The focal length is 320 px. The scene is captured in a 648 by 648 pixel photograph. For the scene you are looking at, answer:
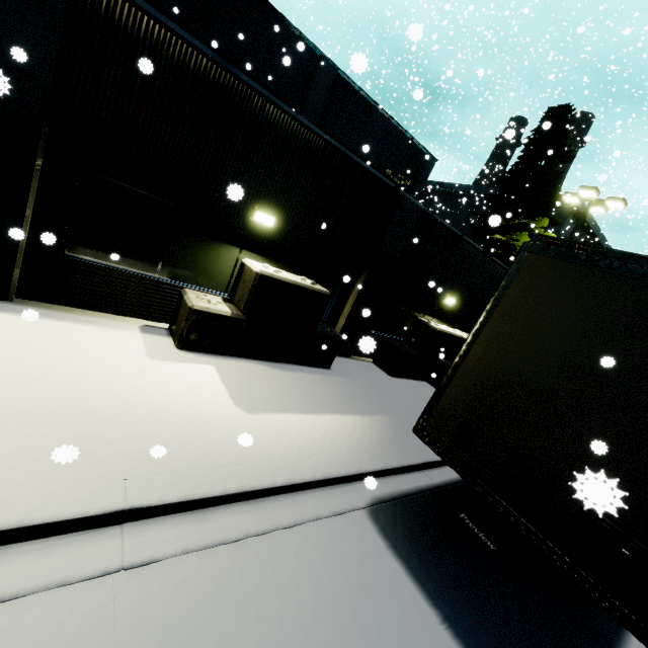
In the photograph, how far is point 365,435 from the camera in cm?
609

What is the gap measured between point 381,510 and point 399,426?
250 cm

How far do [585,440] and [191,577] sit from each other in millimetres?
3830

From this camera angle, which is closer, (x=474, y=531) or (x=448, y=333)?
(x=474, y=531)

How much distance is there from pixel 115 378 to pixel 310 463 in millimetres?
3049

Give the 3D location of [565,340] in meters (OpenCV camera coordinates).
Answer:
(2.47, 0.17, 3.32)

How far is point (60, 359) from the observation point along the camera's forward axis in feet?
14.8

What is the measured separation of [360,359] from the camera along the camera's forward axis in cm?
1065

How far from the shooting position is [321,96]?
46.8ft

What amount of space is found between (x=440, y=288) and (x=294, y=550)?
364 inches

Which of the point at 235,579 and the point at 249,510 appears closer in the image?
the point at 235,579

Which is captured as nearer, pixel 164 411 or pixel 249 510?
pixel 249 510

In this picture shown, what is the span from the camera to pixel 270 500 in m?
4.01

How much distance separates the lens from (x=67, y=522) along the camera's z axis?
2746 millimetres

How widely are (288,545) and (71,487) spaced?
2.24m

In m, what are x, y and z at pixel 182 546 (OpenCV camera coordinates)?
(-1.35, 2.12, 3.09)

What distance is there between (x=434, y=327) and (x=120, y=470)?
30.4 ft

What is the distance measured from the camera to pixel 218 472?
12.5 feet

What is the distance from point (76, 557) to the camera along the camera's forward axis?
2.66 meters

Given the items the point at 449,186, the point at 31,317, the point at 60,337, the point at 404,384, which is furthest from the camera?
the point at 449,186

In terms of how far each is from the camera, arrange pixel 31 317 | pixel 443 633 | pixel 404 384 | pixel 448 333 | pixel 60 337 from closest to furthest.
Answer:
pixel 443 633
pixel 31 317
pixel 60 337
pixel 404 384
pixel 448 333

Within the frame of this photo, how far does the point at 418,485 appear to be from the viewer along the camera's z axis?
5645 millimetres

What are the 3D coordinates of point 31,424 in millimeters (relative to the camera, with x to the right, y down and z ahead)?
(-3064, 1057, 3398)
